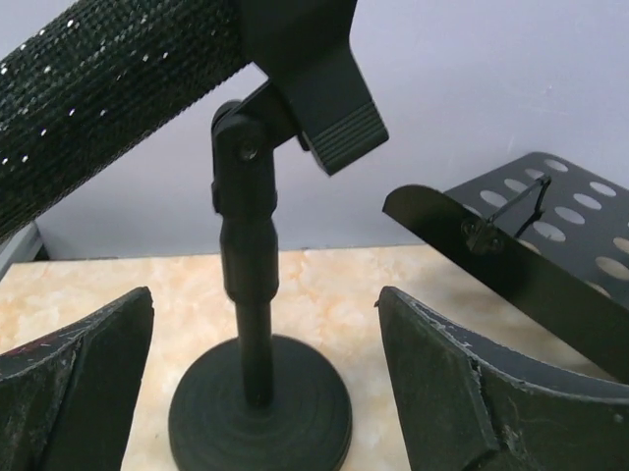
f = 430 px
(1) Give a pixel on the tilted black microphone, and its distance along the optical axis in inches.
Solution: (58, 109), 4 inches
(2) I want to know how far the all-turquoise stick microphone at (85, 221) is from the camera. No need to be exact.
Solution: I don't see any all-turquoise stick microphone in this image.
